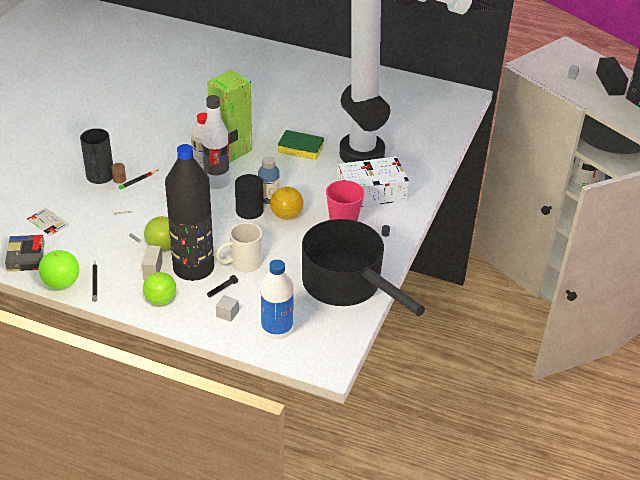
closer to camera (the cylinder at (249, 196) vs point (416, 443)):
The cylinder at (249, 196)
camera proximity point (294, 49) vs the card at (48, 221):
The card at (48, 221)
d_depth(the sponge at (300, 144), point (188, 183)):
49cm
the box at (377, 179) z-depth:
225cm
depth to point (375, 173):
226cm
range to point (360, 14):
212cm
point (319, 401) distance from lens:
276cm
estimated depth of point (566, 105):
267cm
